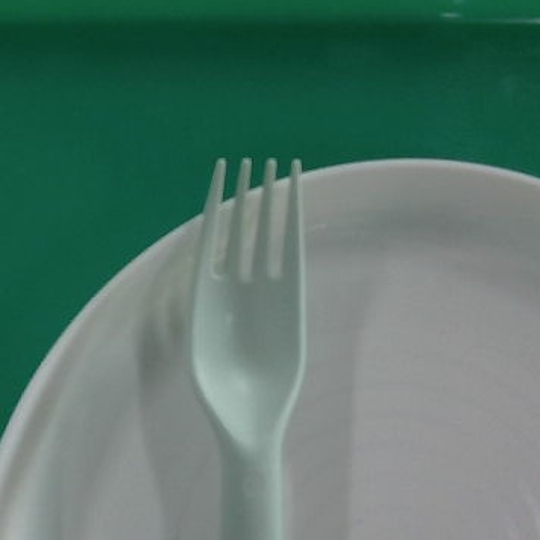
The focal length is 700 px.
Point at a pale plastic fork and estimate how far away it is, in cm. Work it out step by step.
Location: (246, 352)
Endpoints: (197, 391), (298, 391)
Size in the image = 298 − 197 = 101 px
Real size ≈ 2.2 cm
Depth = focal length × real size ÷ size in the image = 700 × 2.2 ÷ 101 = 15.2 cm
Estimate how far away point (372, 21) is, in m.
0.170
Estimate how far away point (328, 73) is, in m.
0.169
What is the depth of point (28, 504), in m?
0.154
